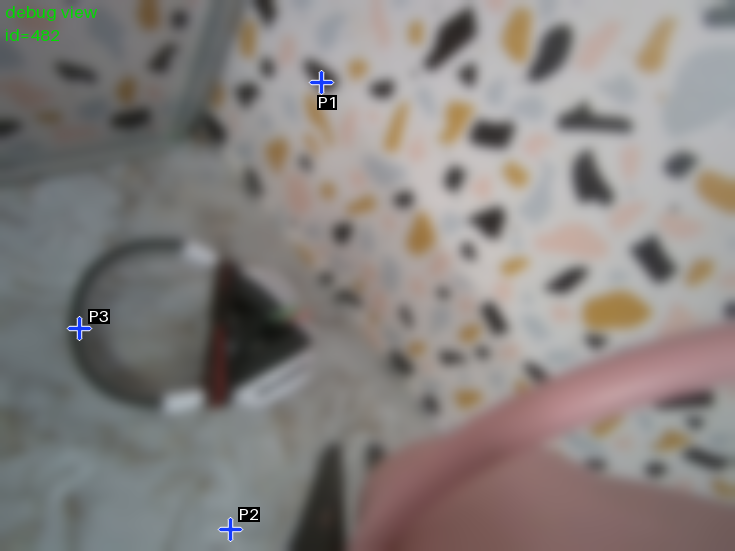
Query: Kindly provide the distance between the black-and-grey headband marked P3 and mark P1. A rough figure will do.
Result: approx. 37 centimeters
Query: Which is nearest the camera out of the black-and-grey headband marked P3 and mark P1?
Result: the black-and-grey headband marked P3
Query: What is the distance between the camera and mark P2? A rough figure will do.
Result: approx. 30 centimeters
